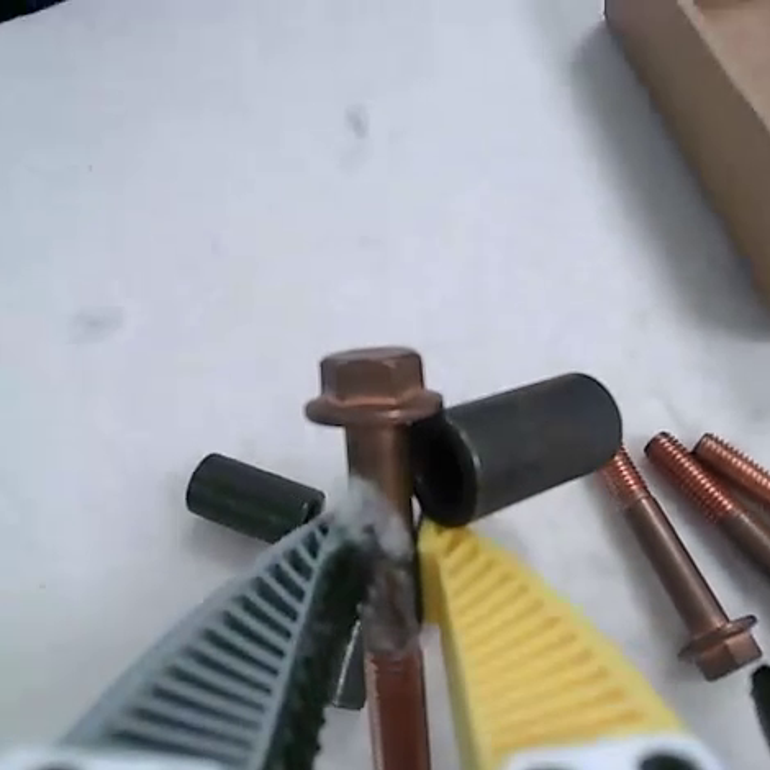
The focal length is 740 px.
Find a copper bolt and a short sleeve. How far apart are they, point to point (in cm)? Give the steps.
Copper bolt: pixel (366, 390), depth: about 10.7 cm
Short sleeve: pixel (254, 493), depth: about 19.8 cm
Offset in the image plane: about 4.5 cm
Depth offset = 19.8 - 10.7 = 9.1 cm
Distance = sqrt(offset in the image plane^2 + depth offset^2) = sqrt(4.5^2 + 9.1^2) = 10.2 cm
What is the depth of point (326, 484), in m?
0.220
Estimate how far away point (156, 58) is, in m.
0.324
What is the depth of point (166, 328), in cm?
25.7
